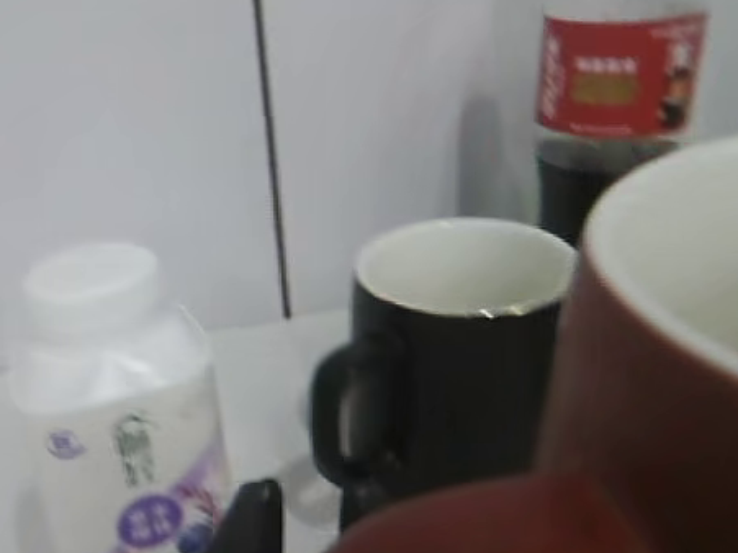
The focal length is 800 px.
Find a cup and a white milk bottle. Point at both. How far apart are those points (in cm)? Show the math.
Cup: pixel (701, 452), depth ≈ 6.3 cm
White milk bottle: pixel (120, 419), depth ≈ 22.1 cm
Gap in the image plane ≈ 8.0 cm
Depth gap = 22.1 - 6.3 = 15.8 cm
Straight-line distance = sqrt(gap in the image plane^2 + depth gap^2) = sqrt(8.0^2 + 15.8^2) = 17.7 cm
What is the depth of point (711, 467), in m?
0.062
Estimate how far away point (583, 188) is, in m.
0.339
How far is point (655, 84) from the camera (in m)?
0.315
